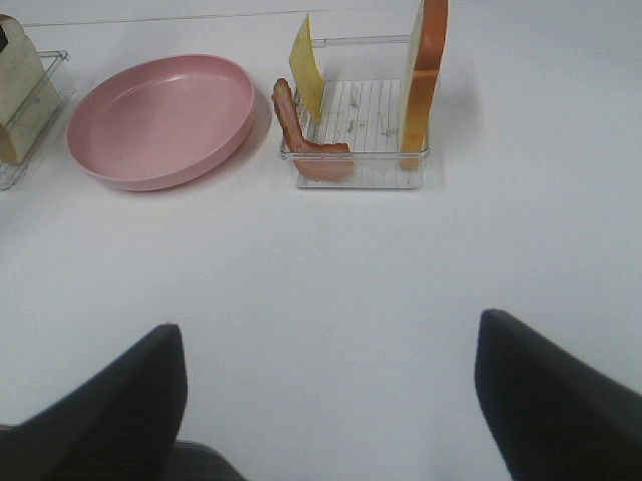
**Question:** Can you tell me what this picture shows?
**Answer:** It shows a white tabletop with a pink oval plate and a wire rack holding a few items, with dark gripper parts at the bottom edge.

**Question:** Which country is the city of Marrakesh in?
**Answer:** Marrakesh is in Morocco.

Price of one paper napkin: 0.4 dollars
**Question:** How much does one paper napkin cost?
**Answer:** One paper napkin costs 0.4 dollars.

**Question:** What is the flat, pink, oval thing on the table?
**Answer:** It looks like a plate.

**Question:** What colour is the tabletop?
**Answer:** The tabletop is white.

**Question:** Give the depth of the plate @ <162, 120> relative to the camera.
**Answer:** 56.9 centimetres.

